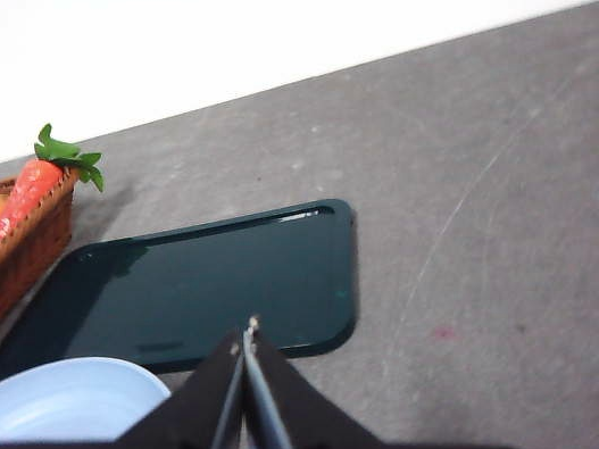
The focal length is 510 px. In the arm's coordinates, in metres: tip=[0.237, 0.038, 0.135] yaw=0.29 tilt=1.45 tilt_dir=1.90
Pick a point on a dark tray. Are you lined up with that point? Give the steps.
Dark tray: at (202, 285)
Spot straight below the gripper: below the picture
Offset right in the picture ≈ -0.065 m
Offset up in the picture ≈ 0.223 m
Picture right, in the arm's axes = (cos(yaw), sin(yaw)) = (cos(0.29), sin(0.29)) = (0.958, 0.286)
Picture up, in the arm's axes = (-sin(yaw), cos(yaw)) = (-0.286, 0.958)
Move = offset right · picture right + offset up · picture up = -0.065 · (0.958, 0.286) + 0.223 · (-0.286, 0.958) = (-0.126, 0.195) m
Goal = tip + move = (0.237, 0.038) + (-0.126, 0.195) = (0.111, 0.233) m
Length of the move = √((-0.126)² + 0.195²) = 0.232 m
Lined up (within 0.02 m)? 0.232 ≥ 0.02, so no
